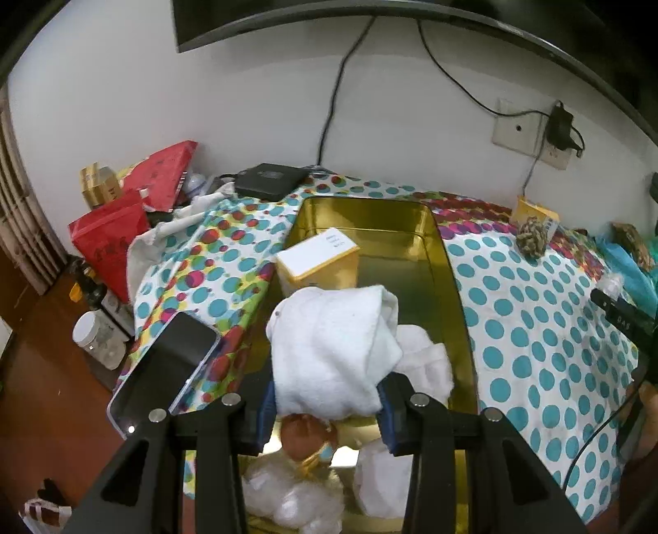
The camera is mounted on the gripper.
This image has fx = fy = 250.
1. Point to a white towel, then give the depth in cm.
[329, 349], 8.8 cm
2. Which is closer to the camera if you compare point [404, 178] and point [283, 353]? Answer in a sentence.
Between point [404, 178] and point [283, 353], the lens is nearest to point [283, 353].
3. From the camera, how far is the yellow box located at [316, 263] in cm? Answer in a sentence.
From where the picture was taken, the yellow box located at [316, 263] is about 16.4 cm away.
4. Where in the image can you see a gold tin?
[446, 263]
